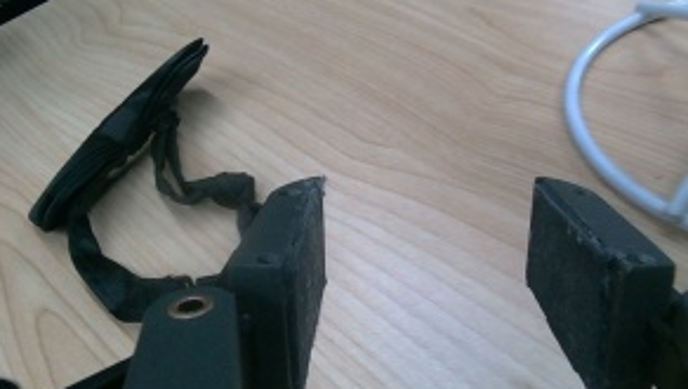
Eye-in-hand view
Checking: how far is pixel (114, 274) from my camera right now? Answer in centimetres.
That's 18.4 centimetres.
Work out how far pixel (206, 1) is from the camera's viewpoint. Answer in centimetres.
Depth: 32.1 centimetres.
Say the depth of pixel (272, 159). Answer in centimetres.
Close to 21.1 centimetres.
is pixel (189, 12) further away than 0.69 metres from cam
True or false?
False.
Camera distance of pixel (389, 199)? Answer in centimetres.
The depth is 18.2 centimetres.
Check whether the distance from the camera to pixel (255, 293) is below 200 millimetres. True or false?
True.
